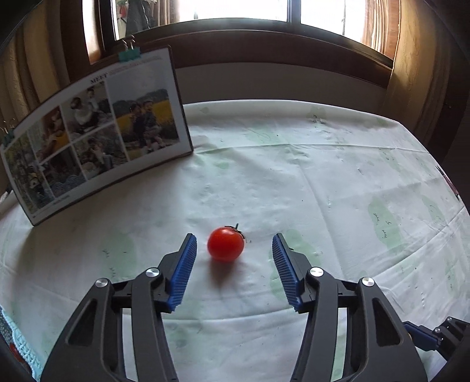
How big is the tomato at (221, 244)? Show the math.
Actual size ≈ 2.7 cm
Endpoints: (207, 247), (244, 241)
Size in pixels = √((244 − 207)² + (247 − 241)²) = 37 px
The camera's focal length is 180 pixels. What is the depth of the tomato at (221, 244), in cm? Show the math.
Depth = focal length × actual size ÷ size in pixels = 180 × 2.7 ÷ 37 = 13.1 cm
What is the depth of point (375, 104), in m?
0.54
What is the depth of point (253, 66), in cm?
46.2
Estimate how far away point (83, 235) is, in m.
0.14
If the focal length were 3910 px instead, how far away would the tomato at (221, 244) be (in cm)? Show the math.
Depth = focal length × actual size ÷ size in pixels = 3910 × 2.7 ÷ 37 = 285.3 cm
